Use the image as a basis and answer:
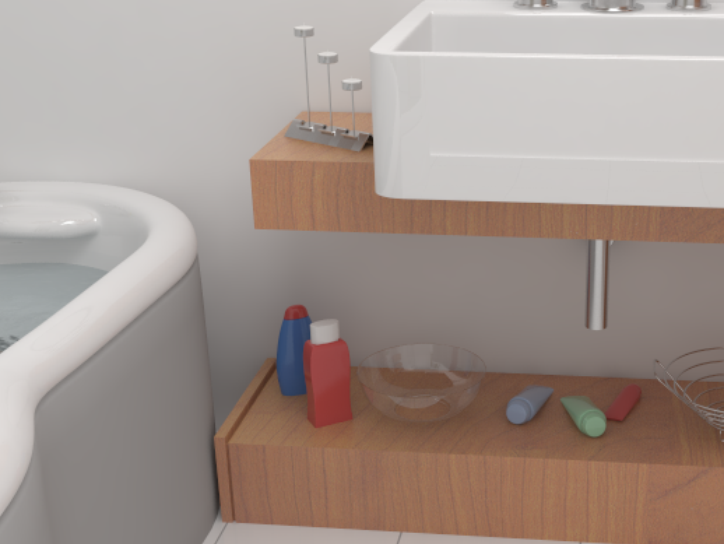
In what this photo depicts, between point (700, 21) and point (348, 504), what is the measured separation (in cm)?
107

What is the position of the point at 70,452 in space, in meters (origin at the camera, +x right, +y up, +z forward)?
(-0.41, -0.26, 1.82)

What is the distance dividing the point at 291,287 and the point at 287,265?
0.16 ft

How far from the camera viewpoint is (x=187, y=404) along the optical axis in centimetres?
221

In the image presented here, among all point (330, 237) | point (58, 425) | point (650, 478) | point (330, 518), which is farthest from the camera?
point (330, 237)

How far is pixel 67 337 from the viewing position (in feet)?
5.98

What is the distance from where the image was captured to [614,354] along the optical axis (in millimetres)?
2477

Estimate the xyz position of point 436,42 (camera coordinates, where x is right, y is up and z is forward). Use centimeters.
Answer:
(13, 40, 220)

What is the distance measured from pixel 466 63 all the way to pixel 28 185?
1095mm

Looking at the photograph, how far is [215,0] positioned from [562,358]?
0.98 metres

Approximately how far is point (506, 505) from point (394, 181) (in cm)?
71

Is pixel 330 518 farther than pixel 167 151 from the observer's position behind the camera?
No

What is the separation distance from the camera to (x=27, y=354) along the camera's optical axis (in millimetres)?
1739

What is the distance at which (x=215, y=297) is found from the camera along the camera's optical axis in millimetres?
2617

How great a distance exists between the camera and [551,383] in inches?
97.5

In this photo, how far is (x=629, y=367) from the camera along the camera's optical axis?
2481 mm

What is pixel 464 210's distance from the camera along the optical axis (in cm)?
206

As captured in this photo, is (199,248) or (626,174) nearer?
(626,174)

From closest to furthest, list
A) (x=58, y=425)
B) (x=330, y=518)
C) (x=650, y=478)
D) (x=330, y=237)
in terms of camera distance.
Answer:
(x=58, y=425)
(x=650, y=478)
(x=330, y=518)
(x=330, y=237)

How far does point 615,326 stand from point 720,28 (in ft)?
2.15

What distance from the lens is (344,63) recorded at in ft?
7.82

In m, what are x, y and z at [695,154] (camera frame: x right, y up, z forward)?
(0.48, 0.17, 1.76)
